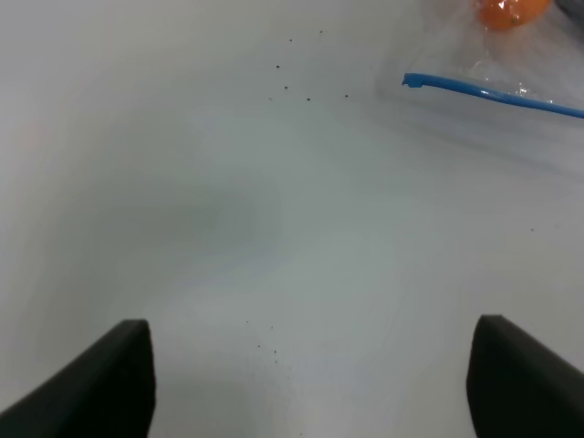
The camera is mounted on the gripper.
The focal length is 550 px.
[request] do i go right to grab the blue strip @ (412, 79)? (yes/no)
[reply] yes
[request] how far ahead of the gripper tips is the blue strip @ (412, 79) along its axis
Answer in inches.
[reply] 16.4in
